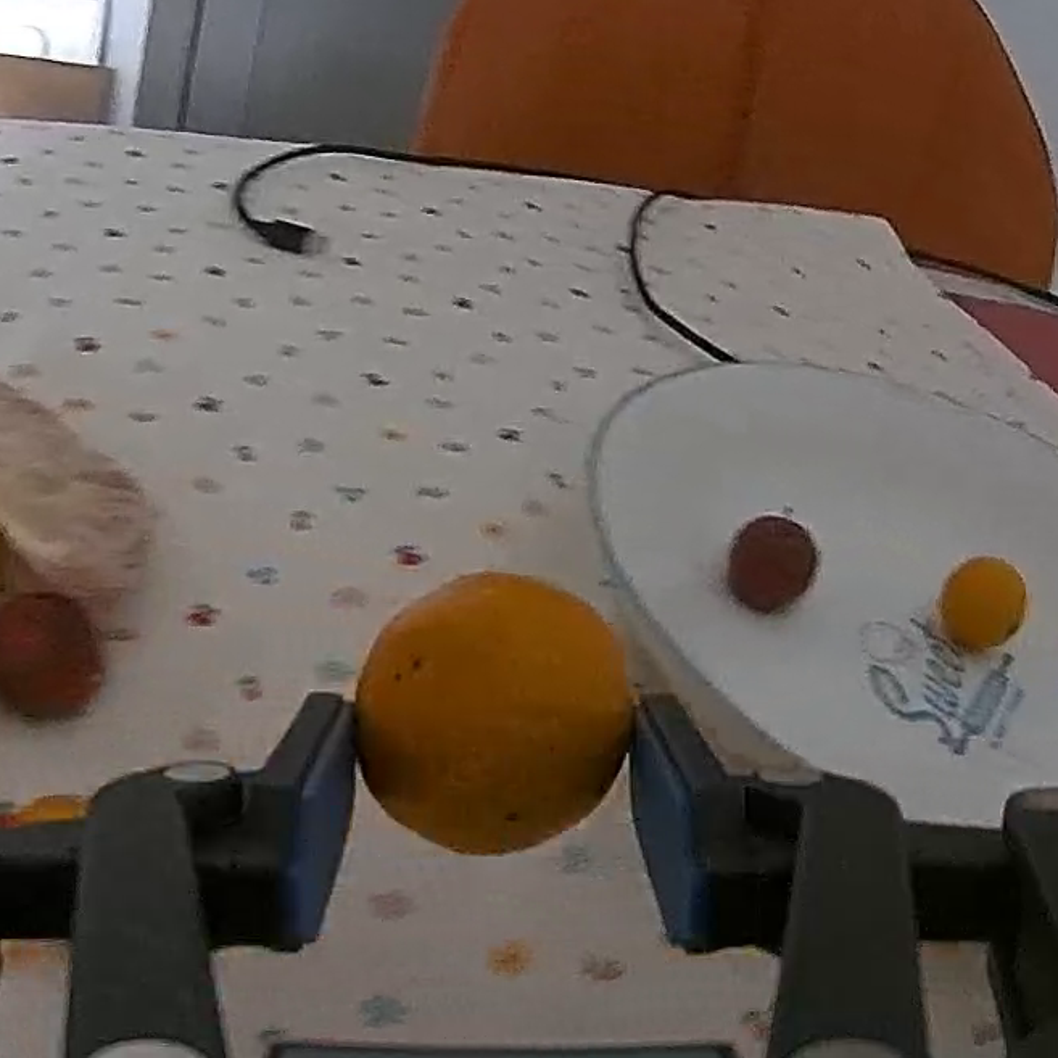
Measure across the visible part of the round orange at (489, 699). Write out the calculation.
Real span ≈ 3.5 cm
Endpoints: (460, 579), (527, 849)
Span in the image = √((527 − 460)² + (849 − 579)²) = 278 px
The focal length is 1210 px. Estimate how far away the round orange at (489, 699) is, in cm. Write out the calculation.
Distance = focal length × real span ÷ span in the image = 1210 × 3.5 ÷ 278 = 15.2 cm
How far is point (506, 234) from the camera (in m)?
0.505
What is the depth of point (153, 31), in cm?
159.2
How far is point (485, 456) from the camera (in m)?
0.349
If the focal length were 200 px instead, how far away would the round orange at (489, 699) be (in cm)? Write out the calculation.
Distance = focal length × real span ÷ span in the image = 200 × 3.5 ÷ 278 = 2.5 cm
